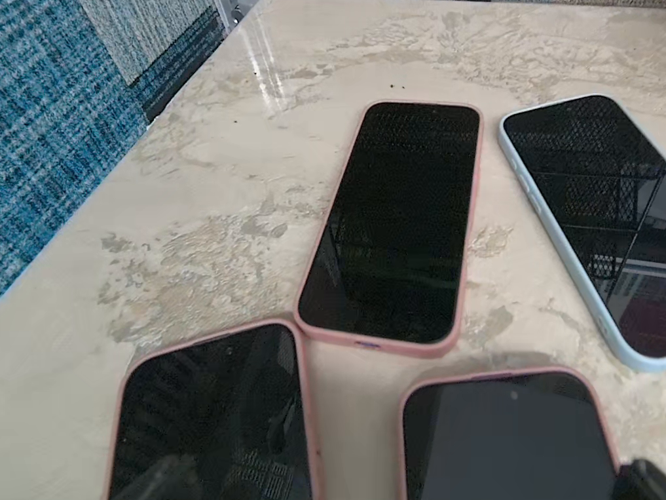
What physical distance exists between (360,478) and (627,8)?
35.0 cm

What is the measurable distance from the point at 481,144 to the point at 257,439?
17.4 cm

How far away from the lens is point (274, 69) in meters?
0.32

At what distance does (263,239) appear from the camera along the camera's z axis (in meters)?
0.23

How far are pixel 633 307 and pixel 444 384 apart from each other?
85mm

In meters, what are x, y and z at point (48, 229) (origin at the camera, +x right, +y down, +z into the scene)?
(-0.187, -0.014, 0.339)

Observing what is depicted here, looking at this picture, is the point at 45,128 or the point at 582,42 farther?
the point at 45,128

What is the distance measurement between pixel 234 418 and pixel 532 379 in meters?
0.11

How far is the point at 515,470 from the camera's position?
135 mm

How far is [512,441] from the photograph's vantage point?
14.0 cm

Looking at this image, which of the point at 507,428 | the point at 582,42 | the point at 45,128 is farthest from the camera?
the point at 45,128

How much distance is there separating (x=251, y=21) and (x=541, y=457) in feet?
1.19

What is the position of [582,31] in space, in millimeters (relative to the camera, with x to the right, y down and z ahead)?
(178, -146, 281)

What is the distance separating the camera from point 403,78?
0.939 ft

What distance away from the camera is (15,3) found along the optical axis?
0.31 m

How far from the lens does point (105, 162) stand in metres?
0.37

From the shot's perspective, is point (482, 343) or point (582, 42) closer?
point (482, 343)

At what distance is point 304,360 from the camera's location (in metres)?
0.18

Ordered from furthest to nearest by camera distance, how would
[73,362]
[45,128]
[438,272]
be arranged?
[45,128] → [73,362] → [438,272]

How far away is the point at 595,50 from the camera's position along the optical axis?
10.43 inches

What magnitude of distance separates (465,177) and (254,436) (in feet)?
0.49

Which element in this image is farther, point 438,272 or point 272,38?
point 272,38

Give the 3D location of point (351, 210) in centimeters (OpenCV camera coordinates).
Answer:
(1.2, -2.0, 22.7)
